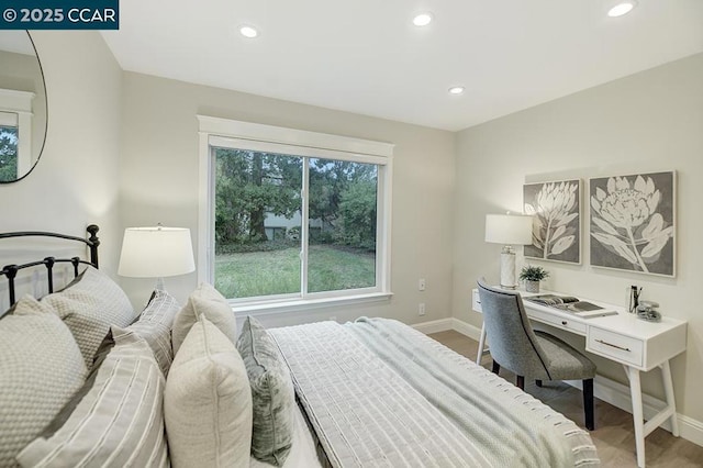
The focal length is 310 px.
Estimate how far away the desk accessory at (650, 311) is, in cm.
211.1
